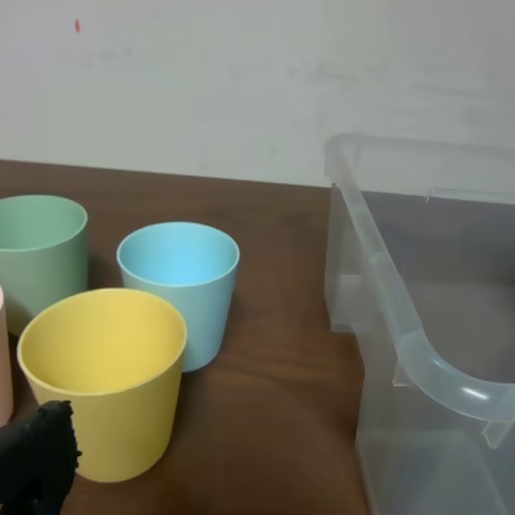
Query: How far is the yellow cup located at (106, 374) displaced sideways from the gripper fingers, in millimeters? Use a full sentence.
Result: Lining my fingers up with the yellow cup located at (106, 374) takes a sideways move of 107 millimeters left.
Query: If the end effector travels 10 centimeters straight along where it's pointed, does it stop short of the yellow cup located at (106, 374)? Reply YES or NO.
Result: YES
